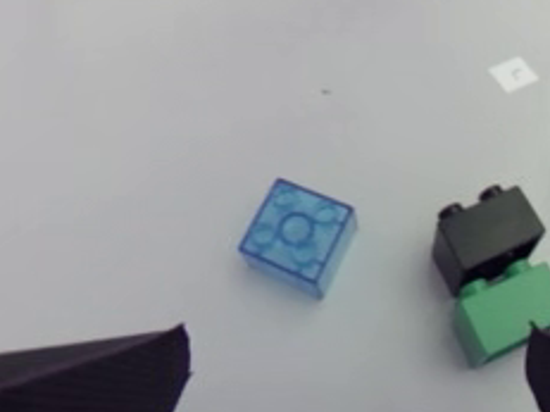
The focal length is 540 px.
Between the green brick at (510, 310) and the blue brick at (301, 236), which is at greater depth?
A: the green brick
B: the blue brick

B

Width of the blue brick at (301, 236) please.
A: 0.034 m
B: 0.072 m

A

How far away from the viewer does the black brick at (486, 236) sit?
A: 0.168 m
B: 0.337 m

A

